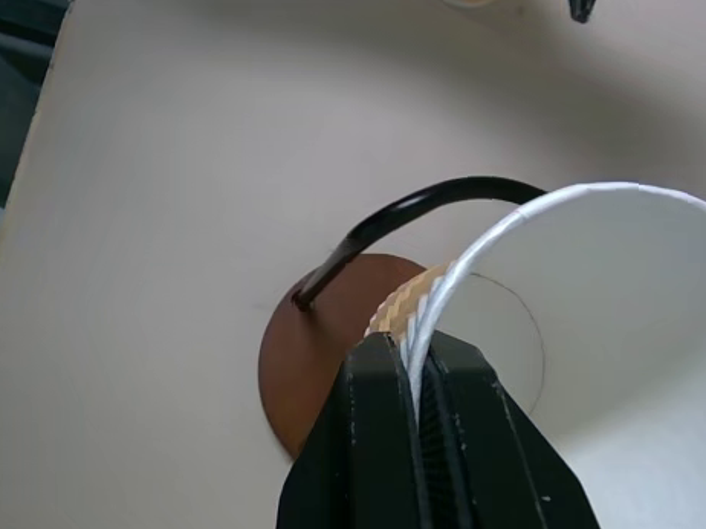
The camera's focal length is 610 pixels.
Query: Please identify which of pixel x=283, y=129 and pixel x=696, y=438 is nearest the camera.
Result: pixel x=696, y=438
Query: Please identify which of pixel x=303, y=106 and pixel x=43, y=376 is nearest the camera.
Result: pixel x=43, y=376
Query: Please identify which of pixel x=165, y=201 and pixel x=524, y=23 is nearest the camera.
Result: pixel x=165, y=201
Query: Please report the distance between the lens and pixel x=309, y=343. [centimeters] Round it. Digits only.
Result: 27
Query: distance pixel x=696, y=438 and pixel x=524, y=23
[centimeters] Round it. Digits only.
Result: 29
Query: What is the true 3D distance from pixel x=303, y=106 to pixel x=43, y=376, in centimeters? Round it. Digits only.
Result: 17
